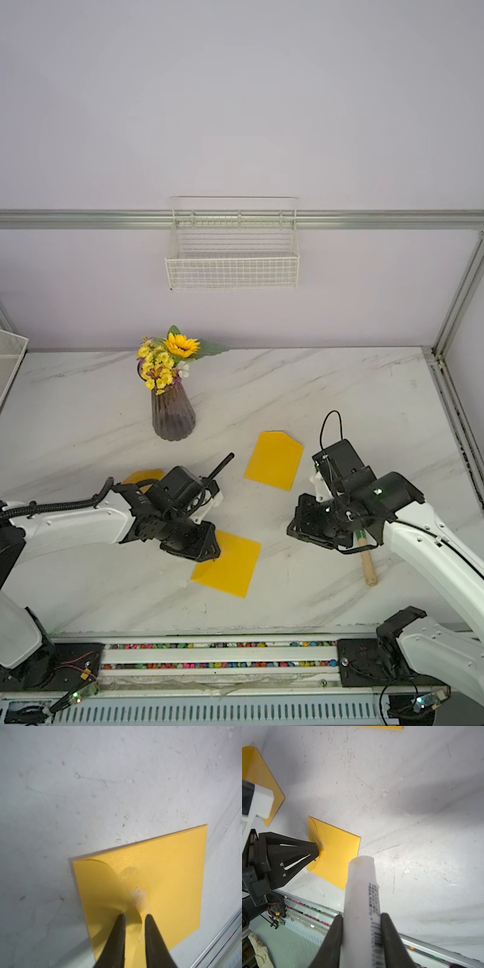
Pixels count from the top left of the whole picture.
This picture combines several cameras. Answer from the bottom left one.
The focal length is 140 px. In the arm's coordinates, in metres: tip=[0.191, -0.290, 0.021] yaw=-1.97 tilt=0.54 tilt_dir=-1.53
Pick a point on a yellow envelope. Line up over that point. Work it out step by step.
Yellow envelope: at (166, 872)
Where the gripper would land: (133, 917)
Error right in the image: about 0.030 m
Error up in the image: about 0.026 m
Image right, in the arm's axes = (cos(yaw), sin(yaw)) = (cos(-1.97), sin(-1.97)) = (-0.389, -0.921)
Image up, in the arm's axes = (-sin(yaw), cos(yaw)) = (0.921, -0.389)
Move = error right * image right + error up * image up = 0.030 * (-0.389, -0.921) + 0.026 * (0.921, -0.389) = (0.012, -0.038) m
New position = tip + move = (0.191, -0.290) + (0.012, -0.038) = (0.203, -0.328) m
Length of the move = sqrt(0.012^2 + (-0.038)^2) = 0.040 m
Already lined up (within 0.02 m)? 0.040 >= 0.02, so no
